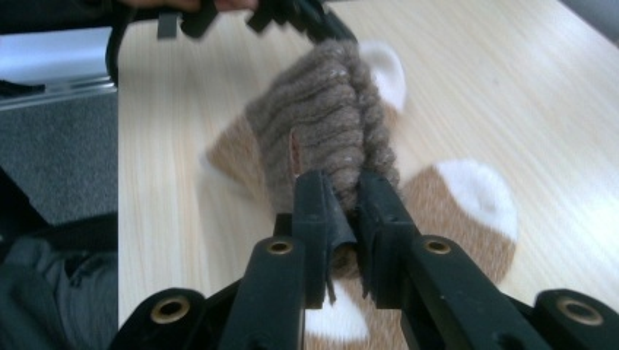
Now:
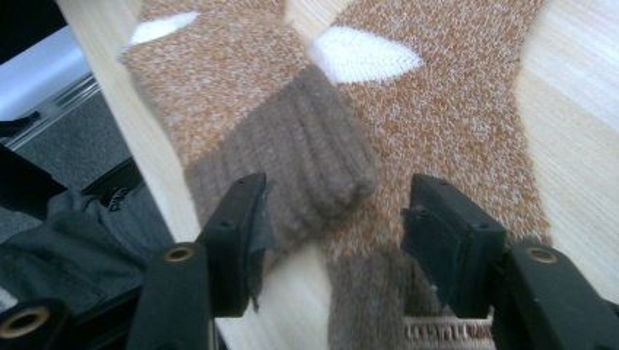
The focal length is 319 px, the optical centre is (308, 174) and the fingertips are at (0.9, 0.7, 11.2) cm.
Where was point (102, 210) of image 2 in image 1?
[63, 280]
